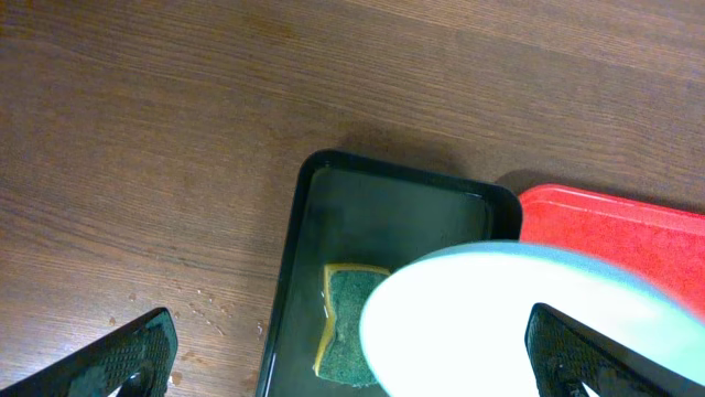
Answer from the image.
Horizontally speaking, does the red tray at (644, 236) need to move left or right to be in the middle of the image? left
Seen from the wrist camera, is moving the sponge at (350, 280) toward the red tray at (644, 236) a move to the right or to the left? right
Quick one: in the image, is the red tray at (644, 236) right of the dark green tray at (380, 213) or left of it? right
What vertical direction in the picture is the dark green tray at (380, 213) from the sponge at (350, 280), up or down? up
Would going 21 inches forward take the gripper's fingertips beyond the dark green tray at (380, 213)? yes
